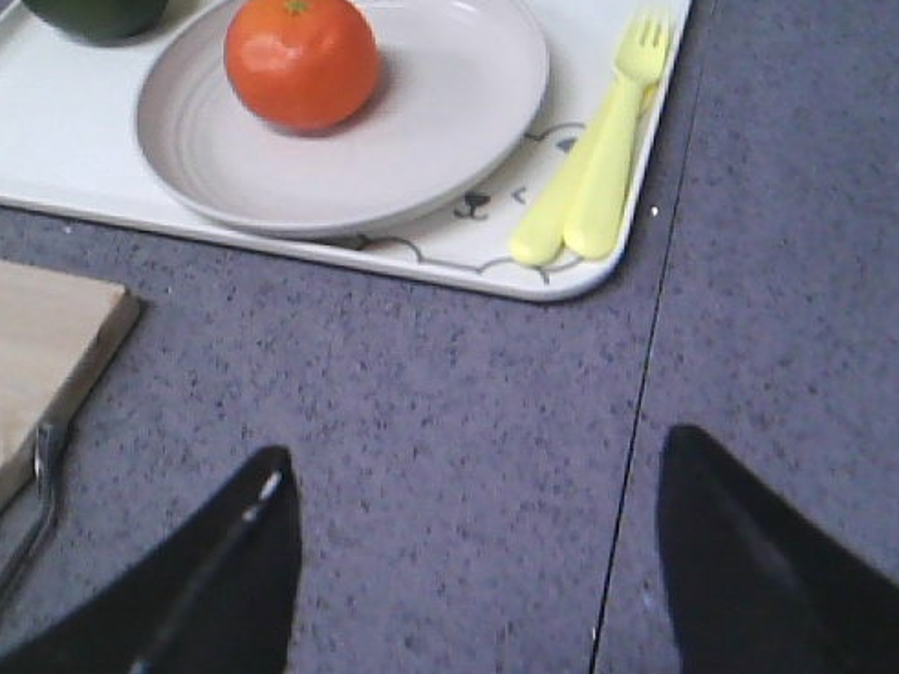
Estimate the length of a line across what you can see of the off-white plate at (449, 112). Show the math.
Physical span ≈ 19.6 cm
Edges: (138, 133), (547, 61)
Apparent span = √((547 − 138)² + (133 − 61)²) = 415 px
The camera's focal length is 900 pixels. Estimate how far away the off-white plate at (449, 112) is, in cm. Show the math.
Depth = focal length × physical span ÷ apparent span = 900 × 19.6 ÷ 415 = 42.5 cm
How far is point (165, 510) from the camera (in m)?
0.323
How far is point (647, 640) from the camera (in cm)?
27.7
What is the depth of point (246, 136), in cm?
44.5
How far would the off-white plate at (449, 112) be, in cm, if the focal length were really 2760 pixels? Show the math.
Depth = focal length × physical span ÷ apparent span = 2760 × 19.6 ÷ 415 = 130.4 cm
